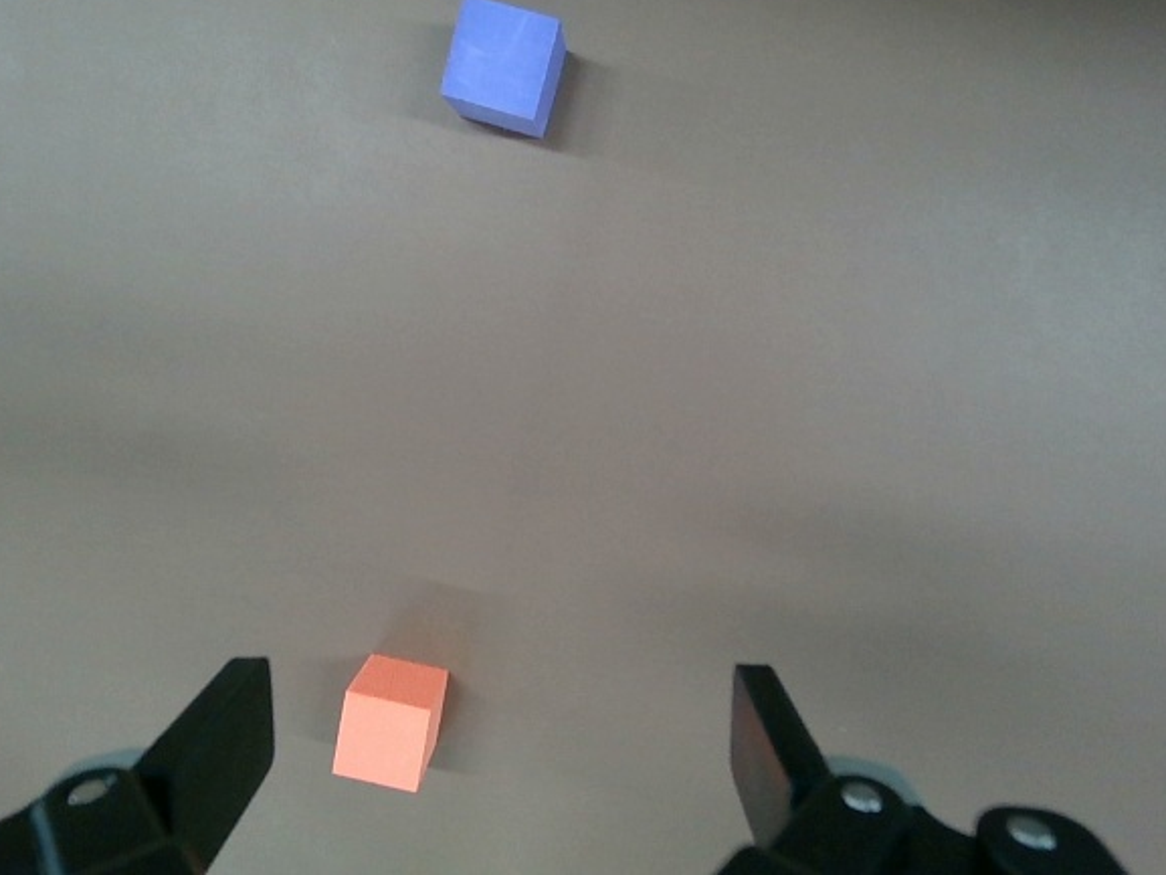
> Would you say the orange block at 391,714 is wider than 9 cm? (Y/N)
N
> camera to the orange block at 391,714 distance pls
Roughly 532 mm from the viewpoint.
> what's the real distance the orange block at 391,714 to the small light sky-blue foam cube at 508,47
Close to 438 mm.
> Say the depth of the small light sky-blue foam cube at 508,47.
Roughly 462 mm.
